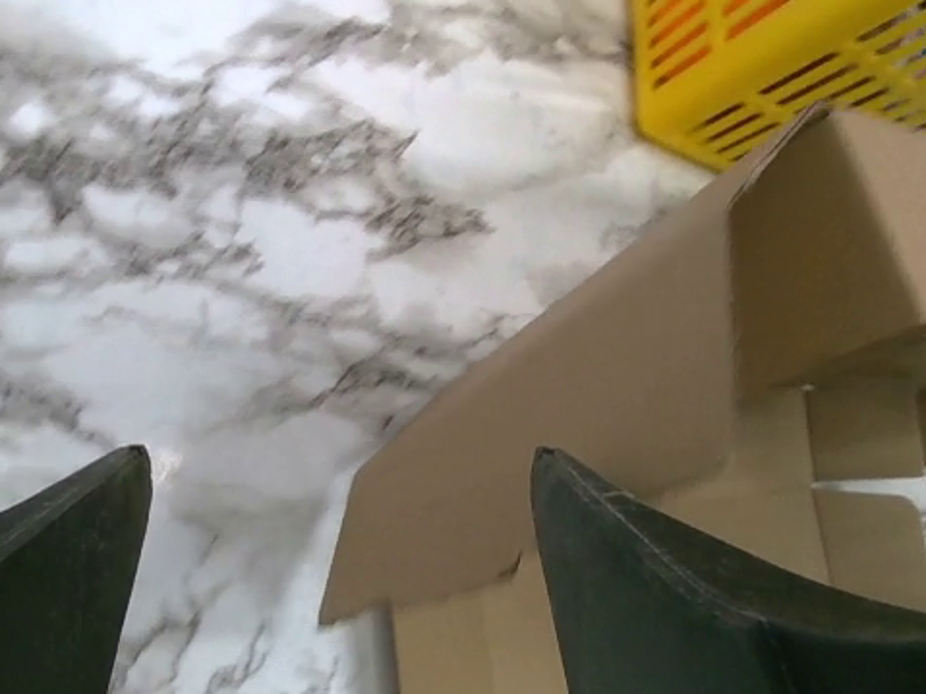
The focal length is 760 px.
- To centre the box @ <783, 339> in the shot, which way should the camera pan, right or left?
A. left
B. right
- B
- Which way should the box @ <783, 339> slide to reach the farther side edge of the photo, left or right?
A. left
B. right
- A
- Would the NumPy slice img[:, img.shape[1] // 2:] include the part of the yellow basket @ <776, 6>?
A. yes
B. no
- A
